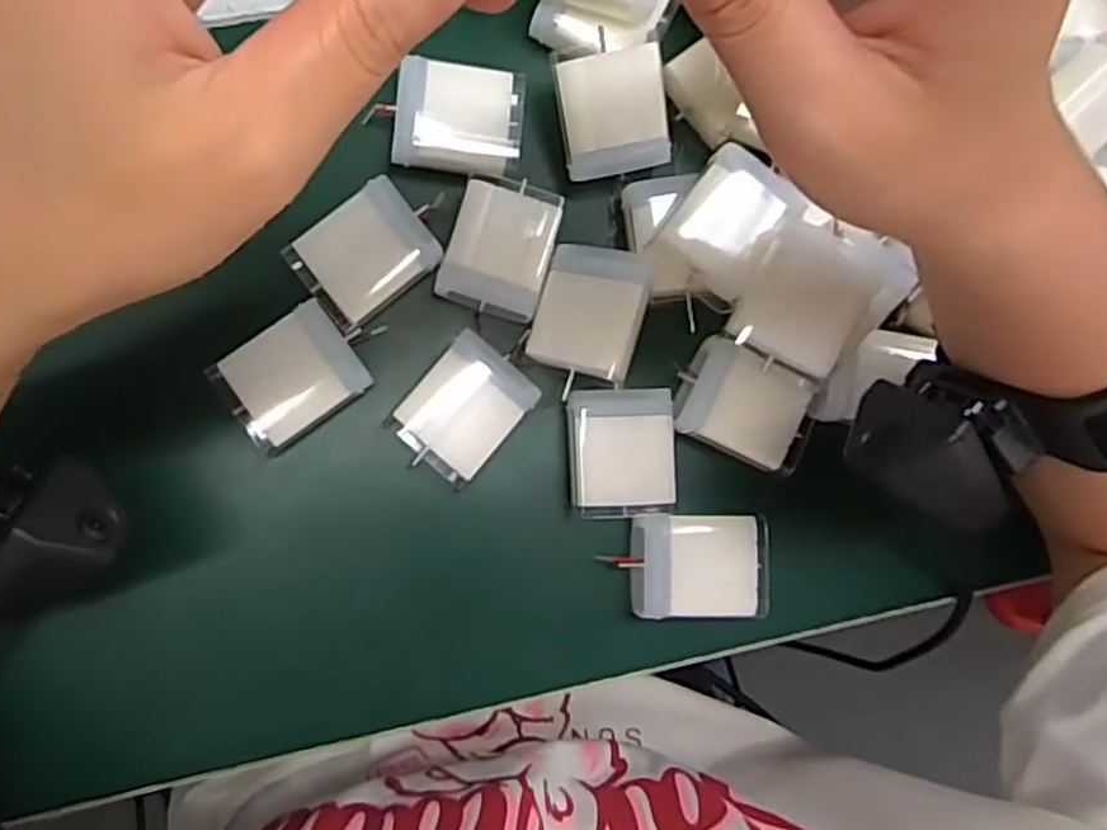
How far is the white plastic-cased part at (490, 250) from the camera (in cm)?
32.2
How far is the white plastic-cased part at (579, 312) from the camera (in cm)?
31.6
